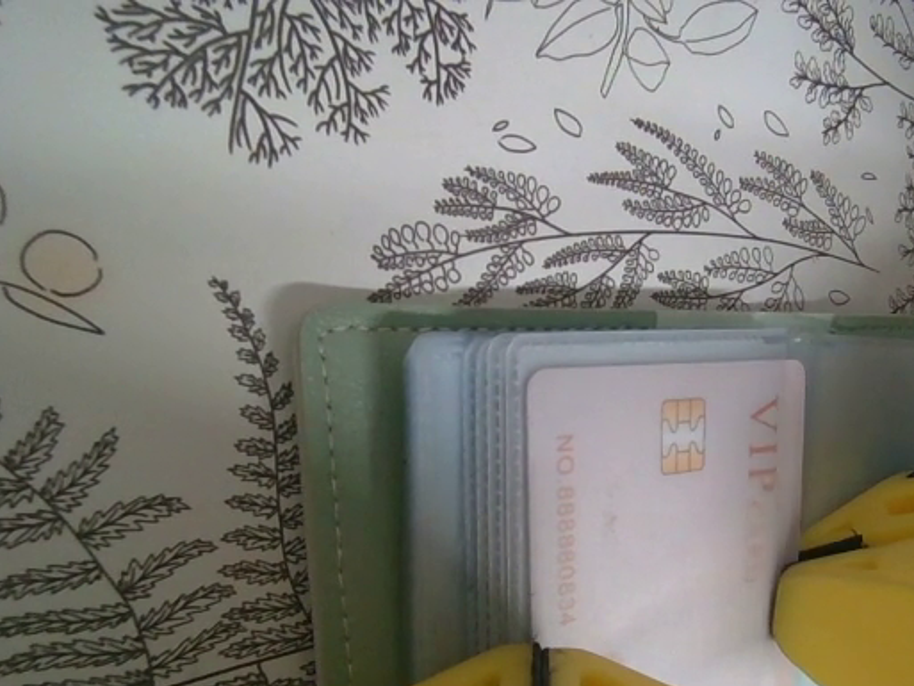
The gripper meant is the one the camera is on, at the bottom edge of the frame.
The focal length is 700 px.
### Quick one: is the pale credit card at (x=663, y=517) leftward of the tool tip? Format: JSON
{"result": false}

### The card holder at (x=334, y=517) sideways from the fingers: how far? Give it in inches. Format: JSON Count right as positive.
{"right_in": -1.1}

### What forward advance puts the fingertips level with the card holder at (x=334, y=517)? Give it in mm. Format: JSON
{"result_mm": 8}

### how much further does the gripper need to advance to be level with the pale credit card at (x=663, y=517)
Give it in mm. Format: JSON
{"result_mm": 19}

